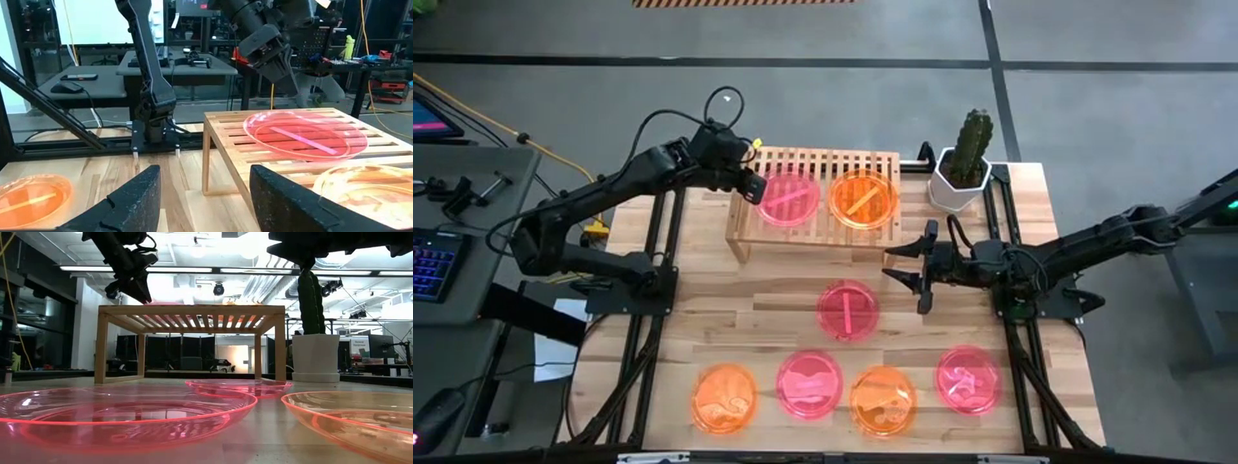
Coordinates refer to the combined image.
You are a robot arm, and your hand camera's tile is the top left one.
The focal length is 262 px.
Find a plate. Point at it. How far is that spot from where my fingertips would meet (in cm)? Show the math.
Where the fingertips would meet: pixel (208, 175), depth ≈ 10.9 cm
Plate: pixel (306, 135), depth ≈ 36.6 cm
Ahead = object depth - fingertip depth = 36.6 - 10.9 = 25.7 cm
Right of the fingertips ≈ 16.2 cm
Down from the fingertips ≈ -1.2 cm
Straight-line distance = sqrt(ahead^2 + right^2 + down^2) = sqrt(25.7^2 + 16.2^2 + (-1.2)^2) = 30.4 cm
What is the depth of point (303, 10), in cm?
38.5
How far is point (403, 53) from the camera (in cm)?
375.3
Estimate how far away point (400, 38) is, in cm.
367.3
